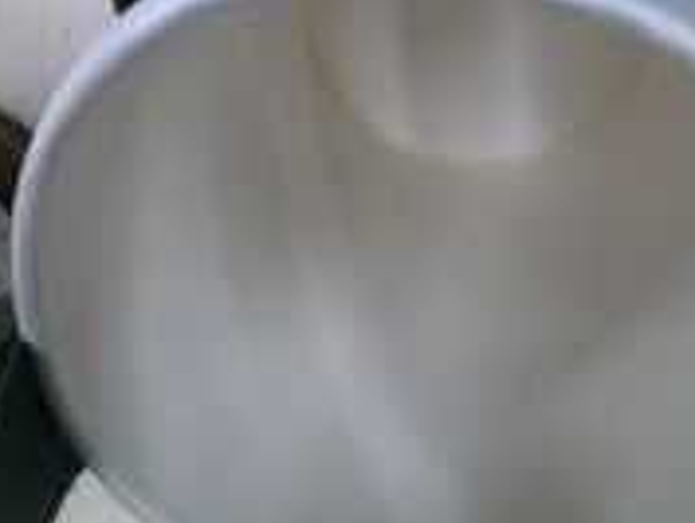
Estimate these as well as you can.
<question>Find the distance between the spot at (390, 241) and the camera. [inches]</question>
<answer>4.5 inches</answer>
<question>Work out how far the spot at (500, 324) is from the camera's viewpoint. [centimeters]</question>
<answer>10.3 centimeters</answer>
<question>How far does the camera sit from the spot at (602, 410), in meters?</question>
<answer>0.090 meters</answer>
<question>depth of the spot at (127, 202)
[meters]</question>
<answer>0.080 meters</answer>
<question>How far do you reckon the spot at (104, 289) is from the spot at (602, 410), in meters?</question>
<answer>0.052 meters</answer>
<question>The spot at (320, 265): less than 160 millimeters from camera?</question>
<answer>Yes</answer>
